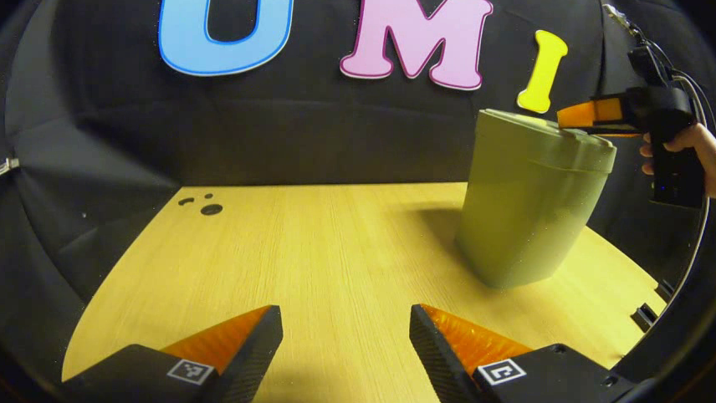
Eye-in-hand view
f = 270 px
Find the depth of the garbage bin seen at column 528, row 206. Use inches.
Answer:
12.2 in.
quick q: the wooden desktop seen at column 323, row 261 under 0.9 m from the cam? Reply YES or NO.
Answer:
YES.
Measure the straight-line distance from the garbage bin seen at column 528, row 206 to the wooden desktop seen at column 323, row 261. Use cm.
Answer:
34.0 cm.
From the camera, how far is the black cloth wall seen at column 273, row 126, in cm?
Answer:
55.2 cm.
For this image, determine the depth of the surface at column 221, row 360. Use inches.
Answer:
3.3 in.
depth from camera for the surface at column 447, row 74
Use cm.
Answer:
53.7 cm.
